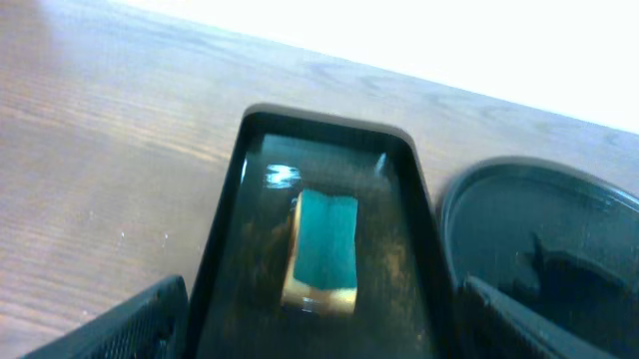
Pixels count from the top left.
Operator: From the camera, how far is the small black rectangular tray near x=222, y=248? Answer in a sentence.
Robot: The small black rectangular tray near x=222, y=248 lies at roughly 26 cm from the camera.
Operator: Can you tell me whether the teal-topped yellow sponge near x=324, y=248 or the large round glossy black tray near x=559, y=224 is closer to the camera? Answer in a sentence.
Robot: Comparing how far the teal-topped yellow sponge near x=324, y=248 and the large round glossy black tray near x=559, y=224 are from the camera, the nearer is the teal-topped yellow sponge.
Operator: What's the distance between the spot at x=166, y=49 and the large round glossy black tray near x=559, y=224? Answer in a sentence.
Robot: The spot at x=166, y=49 and the large round glossy black tray near x=559, y=224 sit about 56 cm from each other.
